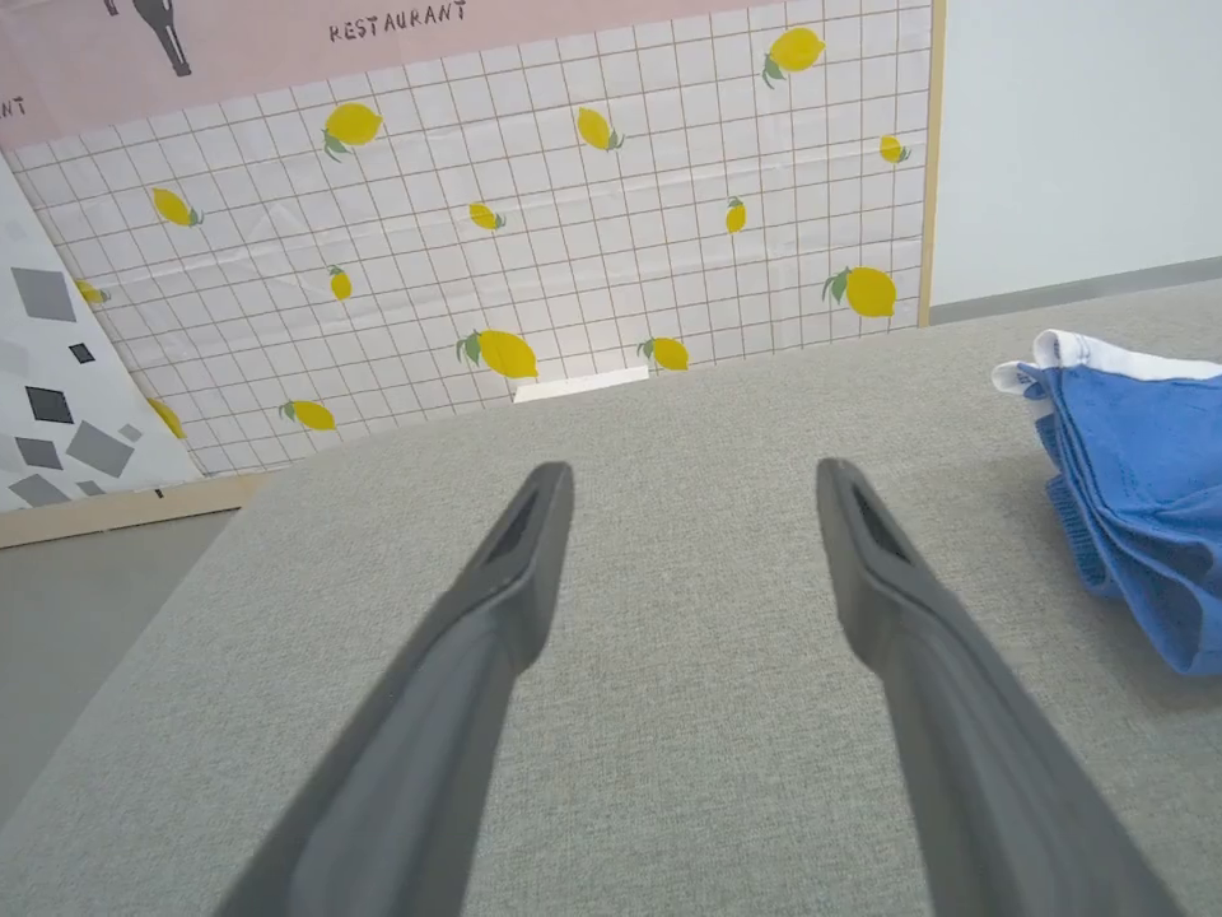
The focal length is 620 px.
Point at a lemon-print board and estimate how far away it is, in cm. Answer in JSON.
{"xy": [391, 240], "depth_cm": 89.5}
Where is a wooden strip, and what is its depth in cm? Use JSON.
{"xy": [933, 167], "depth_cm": 90.6}
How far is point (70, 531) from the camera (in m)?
1.126
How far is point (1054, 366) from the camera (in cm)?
25.7
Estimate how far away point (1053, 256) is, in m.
1.172
